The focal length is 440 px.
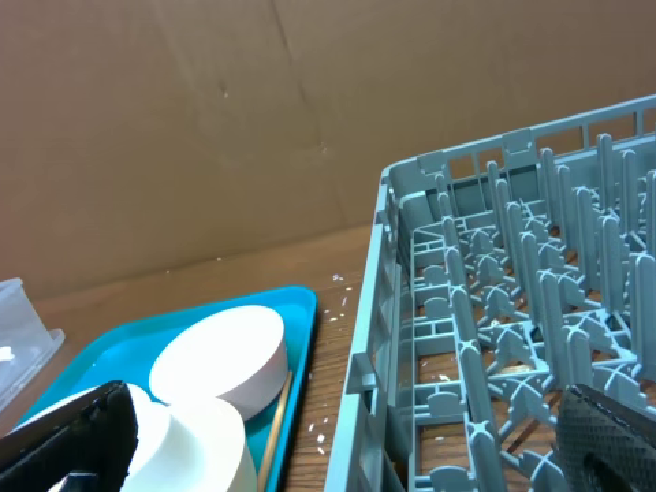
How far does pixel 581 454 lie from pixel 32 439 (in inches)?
3.80

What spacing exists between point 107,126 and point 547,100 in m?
0.583

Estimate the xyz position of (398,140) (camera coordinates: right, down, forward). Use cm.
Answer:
(9.2, -13.8, 57.2)

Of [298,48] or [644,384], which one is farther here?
[298,48]

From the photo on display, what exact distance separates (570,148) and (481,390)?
370mm

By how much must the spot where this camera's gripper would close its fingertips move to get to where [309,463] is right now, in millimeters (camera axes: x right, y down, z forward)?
(-16, 119, 218)

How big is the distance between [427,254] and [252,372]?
0.742ft

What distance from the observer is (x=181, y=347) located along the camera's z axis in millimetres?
404

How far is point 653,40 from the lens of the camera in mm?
471

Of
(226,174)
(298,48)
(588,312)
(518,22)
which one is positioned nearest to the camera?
(588,312)

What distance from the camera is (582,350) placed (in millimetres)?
245

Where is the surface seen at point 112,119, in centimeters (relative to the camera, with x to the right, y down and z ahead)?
(-29.8, -17.6, 62.3)

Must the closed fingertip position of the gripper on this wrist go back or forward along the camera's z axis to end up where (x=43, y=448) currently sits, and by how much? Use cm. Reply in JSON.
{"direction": "back", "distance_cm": 2.6}

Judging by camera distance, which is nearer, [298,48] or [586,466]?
[586,466]

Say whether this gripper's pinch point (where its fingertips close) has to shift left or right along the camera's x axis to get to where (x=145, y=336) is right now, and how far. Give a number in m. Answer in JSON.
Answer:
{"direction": "left", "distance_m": 0.228}

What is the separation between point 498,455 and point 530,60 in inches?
17.83

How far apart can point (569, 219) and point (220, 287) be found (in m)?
0.438

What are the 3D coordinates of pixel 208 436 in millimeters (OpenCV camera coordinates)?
(-74, 119, 279)

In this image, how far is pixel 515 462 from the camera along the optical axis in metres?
0.256

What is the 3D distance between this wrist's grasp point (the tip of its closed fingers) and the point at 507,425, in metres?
0.225

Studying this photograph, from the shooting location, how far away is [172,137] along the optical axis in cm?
62.1

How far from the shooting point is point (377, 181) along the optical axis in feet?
1.982

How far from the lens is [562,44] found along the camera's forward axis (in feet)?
1.599

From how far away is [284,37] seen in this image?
0.533 m

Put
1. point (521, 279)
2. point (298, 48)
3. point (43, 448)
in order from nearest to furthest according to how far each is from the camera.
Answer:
1. point (43, 448)
2. point (521, 279)
3. point (298, 48)

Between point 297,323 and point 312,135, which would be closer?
point 297,323

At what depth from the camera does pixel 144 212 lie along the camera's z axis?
0.692 meters
